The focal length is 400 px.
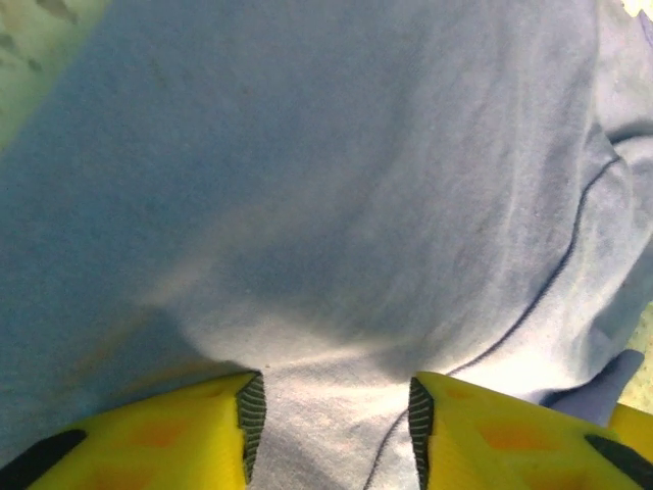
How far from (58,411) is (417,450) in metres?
0.069

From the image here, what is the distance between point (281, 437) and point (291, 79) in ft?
0.278

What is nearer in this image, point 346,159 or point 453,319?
point 346,159

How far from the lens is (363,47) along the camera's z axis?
3.15 inches

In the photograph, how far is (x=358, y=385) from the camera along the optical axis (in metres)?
0.111

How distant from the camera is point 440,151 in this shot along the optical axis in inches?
3.94

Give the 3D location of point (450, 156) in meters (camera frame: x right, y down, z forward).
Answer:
(0.032, -0.023, 0.103)

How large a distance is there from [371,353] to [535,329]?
79 mm

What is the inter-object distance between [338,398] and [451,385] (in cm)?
3.8

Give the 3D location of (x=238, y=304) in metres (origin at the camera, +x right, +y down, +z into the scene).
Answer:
(-0.018, 0.013, 0.083)

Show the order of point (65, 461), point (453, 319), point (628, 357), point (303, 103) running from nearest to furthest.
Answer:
point (65, 461)
point (303, 103)
point (453, 319)
point (628, 357)

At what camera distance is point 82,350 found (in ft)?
0.226

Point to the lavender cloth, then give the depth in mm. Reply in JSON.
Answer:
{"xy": [337, 184], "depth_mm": 87}

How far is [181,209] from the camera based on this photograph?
7.1cm

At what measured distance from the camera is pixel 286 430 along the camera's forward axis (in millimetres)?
101

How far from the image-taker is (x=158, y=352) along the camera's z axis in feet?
0.252

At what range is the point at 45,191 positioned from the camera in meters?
0.060

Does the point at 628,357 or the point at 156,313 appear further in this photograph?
the point at 628,357
